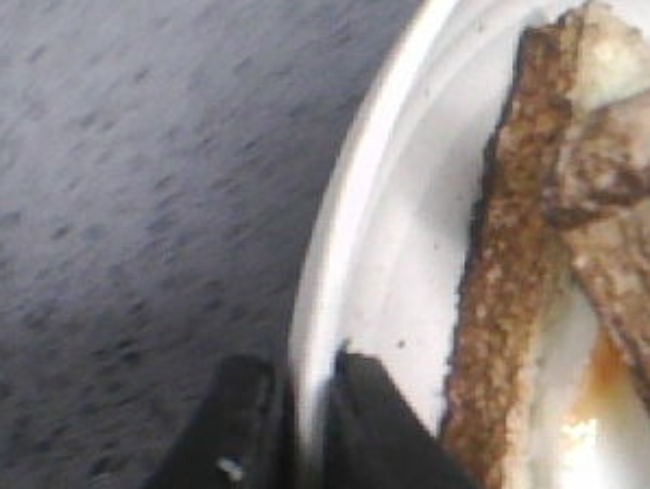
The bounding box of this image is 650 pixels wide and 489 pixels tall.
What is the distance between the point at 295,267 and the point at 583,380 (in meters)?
0.054

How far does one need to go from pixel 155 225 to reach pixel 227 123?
0.97 inches

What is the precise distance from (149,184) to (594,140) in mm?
75

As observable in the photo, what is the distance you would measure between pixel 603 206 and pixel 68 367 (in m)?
0.087

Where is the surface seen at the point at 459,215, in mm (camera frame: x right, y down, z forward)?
(21, -5, 170)

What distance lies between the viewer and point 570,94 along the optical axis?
164 millimetres

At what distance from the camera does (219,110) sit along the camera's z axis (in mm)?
194

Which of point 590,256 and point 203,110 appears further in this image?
point 203,110

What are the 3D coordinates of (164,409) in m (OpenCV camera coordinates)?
(-0.027, 0.027, 0.179)

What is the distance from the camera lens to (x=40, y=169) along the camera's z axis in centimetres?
17.4

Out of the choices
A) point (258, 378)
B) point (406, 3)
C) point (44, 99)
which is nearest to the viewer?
point (258, 378)

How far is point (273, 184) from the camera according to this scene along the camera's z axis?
19.7 cm

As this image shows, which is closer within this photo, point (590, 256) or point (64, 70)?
point (590, 256)

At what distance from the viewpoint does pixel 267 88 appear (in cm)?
20.0

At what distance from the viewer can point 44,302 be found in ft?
0.563

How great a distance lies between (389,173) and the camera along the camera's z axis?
0.516 ft

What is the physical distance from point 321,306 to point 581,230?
5.8 cm

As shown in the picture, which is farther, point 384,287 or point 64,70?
point 64,70

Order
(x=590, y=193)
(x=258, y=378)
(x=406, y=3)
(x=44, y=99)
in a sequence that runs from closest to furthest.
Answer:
1. (x=258, y=378)
2. (x=590, y=193)
3. (x=44, y=99)
4. (x=406, y=3)

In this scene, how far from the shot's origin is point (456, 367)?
16.6 centimetres

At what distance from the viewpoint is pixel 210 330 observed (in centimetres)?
18.6

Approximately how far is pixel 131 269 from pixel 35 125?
29 millimetres

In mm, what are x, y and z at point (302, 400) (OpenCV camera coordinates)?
(-2, 17, 115)
